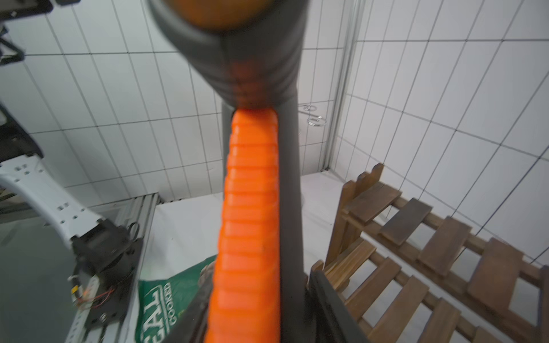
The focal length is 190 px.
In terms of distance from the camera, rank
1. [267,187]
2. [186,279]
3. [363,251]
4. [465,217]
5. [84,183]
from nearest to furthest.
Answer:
1. [267,187]
2. [363,251]
3. [186,279]
4. [465,217]
5. [84,183]

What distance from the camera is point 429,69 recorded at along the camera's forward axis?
0.47 m

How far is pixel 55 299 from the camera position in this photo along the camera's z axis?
1.413 ft

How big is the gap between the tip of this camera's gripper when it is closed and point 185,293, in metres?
0.38

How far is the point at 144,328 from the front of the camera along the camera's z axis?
0.37m

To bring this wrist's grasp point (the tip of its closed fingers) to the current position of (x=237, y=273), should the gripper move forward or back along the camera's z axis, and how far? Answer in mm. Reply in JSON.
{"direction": "back", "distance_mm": 41}

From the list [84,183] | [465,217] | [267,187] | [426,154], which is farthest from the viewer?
[84,183]

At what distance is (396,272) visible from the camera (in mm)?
318

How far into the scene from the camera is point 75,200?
36.2 centimetres

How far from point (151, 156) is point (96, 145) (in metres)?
0.15

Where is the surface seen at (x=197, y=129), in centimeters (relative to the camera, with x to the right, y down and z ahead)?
(-23.9, -13.7, 66.2)

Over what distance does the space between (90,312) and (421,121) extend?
2.890ft

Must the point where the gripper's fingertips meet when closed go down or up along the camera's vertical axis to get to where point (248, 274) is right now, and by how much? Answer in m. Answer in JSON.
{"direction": "up", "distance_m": 0.024}

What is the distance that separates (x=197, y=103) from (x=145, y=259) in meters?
0.45

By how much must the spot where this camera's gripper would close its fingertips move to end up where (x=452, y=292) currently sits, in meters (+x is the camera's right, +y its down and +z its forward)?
(0.184, 0.060, 0.094)

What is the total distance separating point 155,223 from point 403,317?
0.65m

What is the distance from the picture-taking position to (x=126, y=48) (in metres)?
0.51

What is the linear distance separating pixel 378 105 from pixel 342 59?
219mm

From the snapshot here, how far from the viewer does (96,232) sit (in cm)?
37.8

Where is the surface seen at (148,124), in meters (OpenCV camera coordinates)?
(-0.372, -0.141, 0.607)

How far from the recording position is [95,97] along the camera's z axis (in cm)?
53.4

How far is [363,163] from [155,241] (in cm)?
74.3

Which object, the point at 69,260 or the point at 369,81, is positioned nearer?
the point at 69,260

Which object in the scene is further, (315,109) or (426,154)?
(315,109)

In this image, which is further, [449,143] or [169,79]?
[169,79]

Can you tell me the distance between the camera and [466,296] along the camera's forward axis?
0.18 m

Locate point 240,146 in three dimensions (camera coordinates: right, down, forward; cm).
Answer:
(-0.9, -0.8, 6.6)
